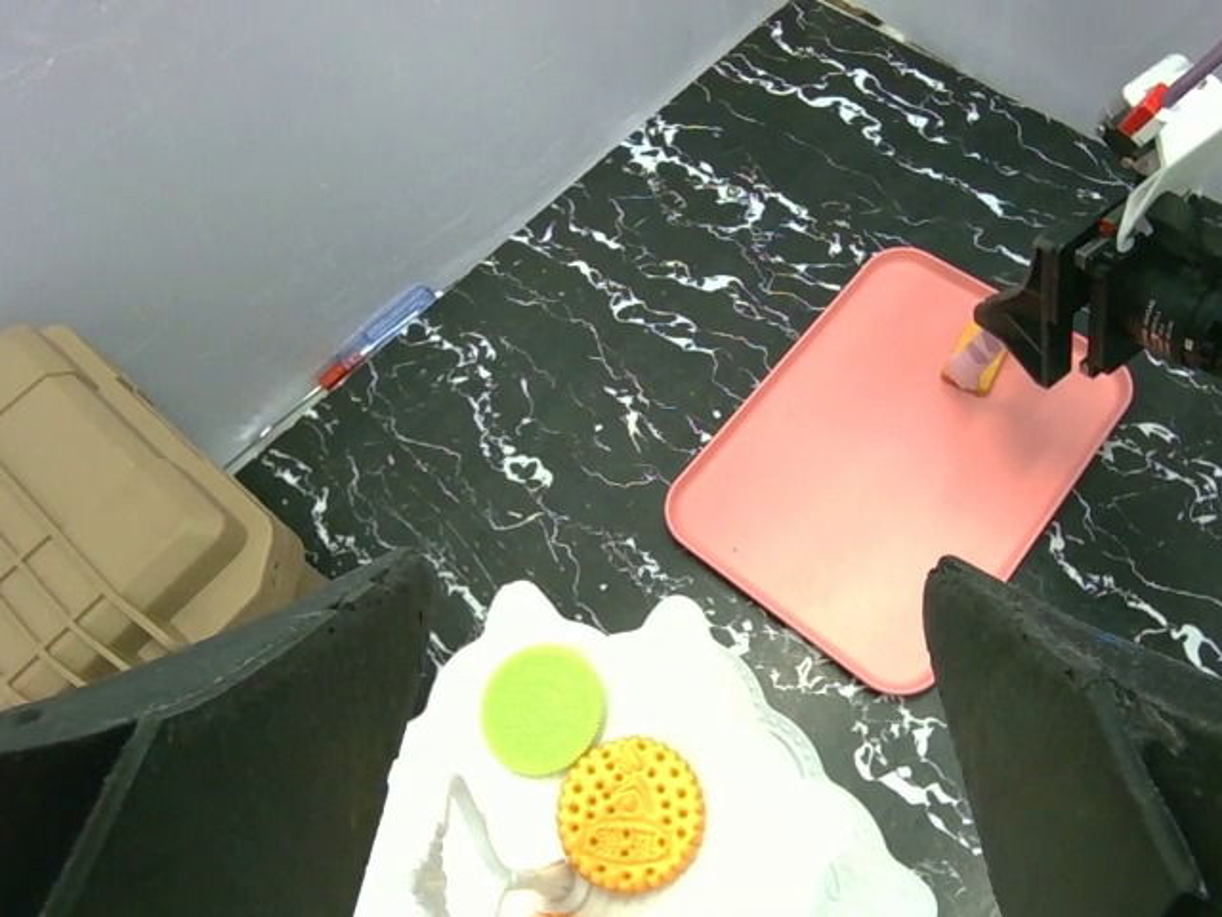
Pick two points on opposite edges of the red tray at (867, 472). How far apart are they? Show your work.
Real size ~ 22.1 cm
Edge pixels: (775, 368), (1026, 550)
Apparent size = sqrt((1026 - 775)**2 + (550 - 368)**2) = 310 px
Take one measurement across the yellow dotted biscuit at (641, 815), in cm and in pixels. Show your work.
Real size ~ 4.7 cm
Edge pixels: (558, 815), (703, 815)
Apparent size = 703 - 558 = 145 px
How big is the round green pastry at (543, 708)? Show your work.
Real size ~ 4.3 cm
Edge pixels: (543, 646), (543, 776)
Apparent size = 776 - 646 = 130 px
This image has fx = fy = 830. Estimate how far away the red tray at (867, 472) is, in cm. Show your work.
Depth = focal length * real size / apparent size = 830 * 22.1 / 310 = 59.2 cm
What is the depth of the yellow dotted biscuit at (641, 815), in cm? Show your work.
Depth = focal length * real size / apparent size = 830 * 4.7 / 145 = 26.9 cm
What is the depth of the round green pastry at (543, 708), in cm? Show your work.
Depth = focal length * real size / apparent size = 830 * 4.3 / 130 = 27.5 cm
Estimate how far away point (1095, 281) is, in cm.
42.3
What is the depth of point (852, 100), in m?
0.750
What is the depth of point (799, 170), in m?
0.721
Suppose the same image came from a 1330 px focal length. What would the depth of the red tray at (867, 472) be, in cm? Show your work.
Depth = focal length * real size / apparent size = 1330 * 22.1 / 310 = 94.8 cm
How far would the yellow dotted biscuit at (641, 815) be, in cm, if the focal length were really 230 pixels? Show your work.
Depth = focal length * real size / apparent size = 230 * 4.7 / 145 = 7.5 cm
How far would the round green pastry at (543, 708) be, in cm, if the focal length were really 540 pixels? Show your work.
Depth = focal length * real size / apparent size = 540 * 4.3 / 130 = 17.9 cm
